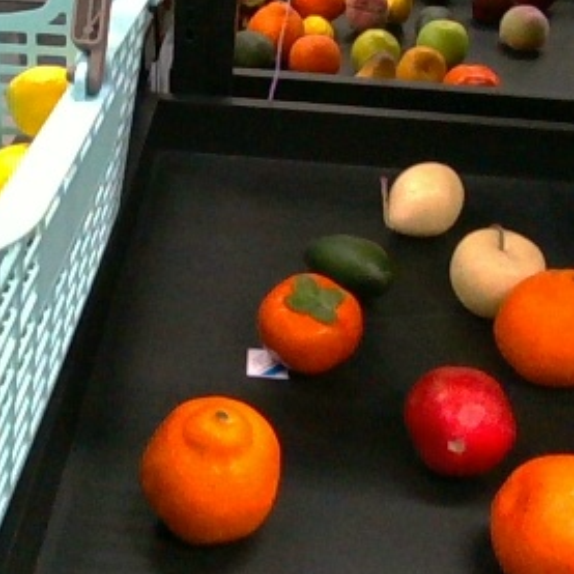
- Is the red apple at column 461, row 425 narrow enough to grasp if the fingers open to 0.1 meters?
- yes
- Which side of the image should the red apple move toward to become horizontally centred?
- left
